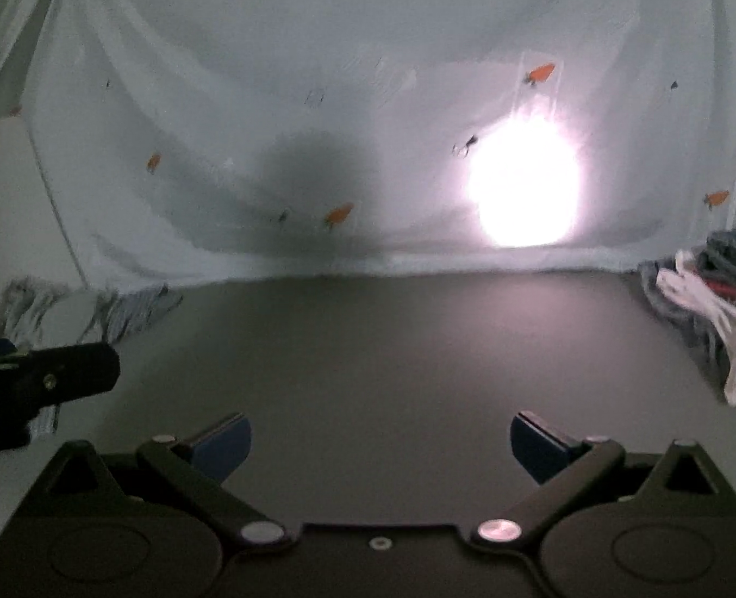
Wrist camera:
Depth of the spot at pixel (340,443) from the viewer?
About 590 millimeters.
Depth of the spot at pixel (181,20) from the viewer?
About 663 millimeters.
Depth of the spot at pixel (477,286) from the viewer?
About 872 millimeters.
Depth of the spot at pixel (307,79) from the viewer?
About 702 millimeters.
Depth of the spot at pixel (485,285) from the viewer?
About 869 millimeters.
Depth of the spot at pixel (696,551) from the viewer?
About 38 millimeters.
